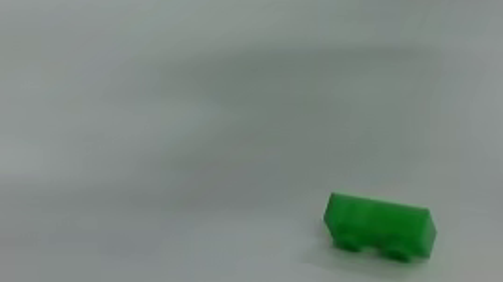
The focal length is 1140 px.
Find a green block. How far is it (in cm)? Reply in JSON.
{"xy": [399, 232], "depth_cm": 35.0}
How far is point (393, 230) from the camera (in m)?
0.351
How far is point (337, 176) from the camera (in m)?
0.413
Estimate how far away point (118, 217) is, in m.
0.400
